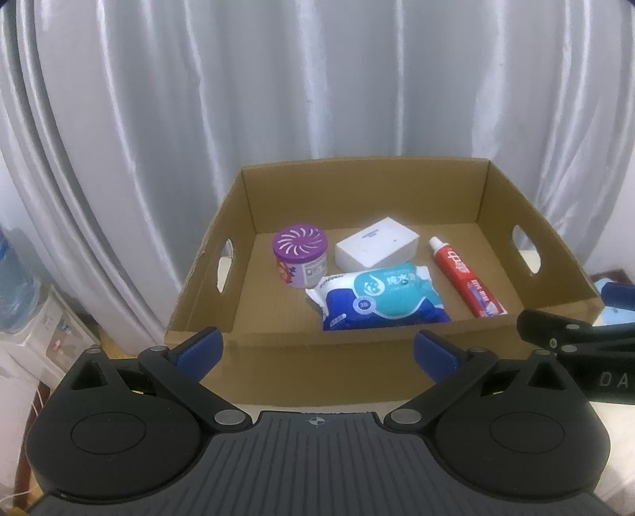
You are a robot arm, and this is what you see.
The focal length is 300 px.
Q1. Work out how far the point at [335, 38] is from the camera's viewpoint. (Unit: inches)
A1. 14 in.

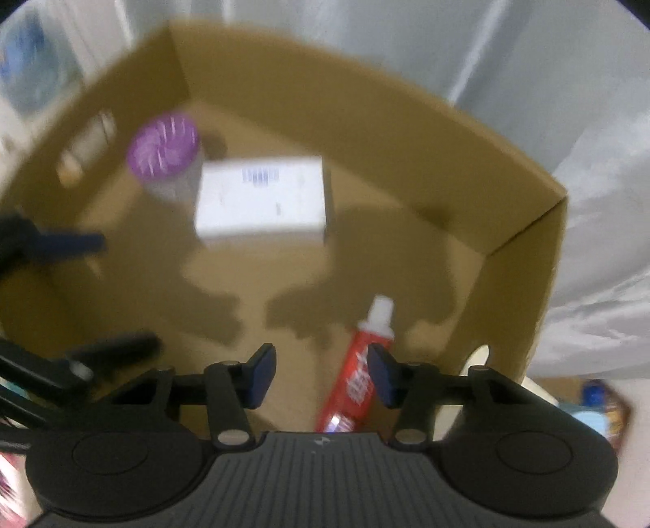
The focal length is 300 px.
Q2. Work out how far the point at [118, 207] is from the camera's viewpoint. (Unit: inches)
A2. 9 in.

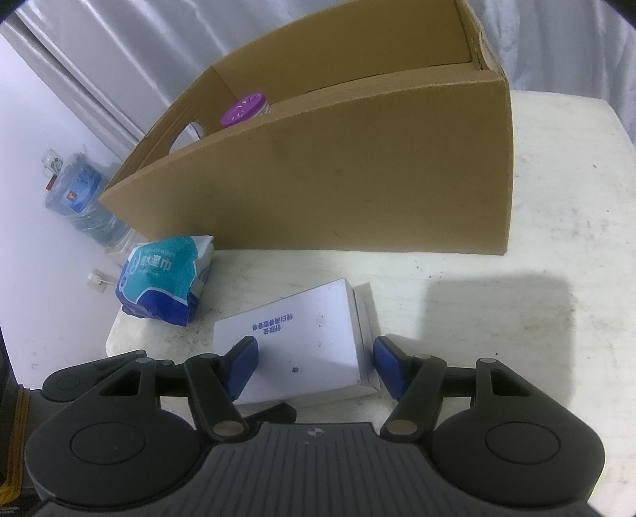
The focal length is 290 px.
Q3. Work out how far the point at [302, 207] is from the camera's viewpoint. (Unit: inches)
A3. 7 in.

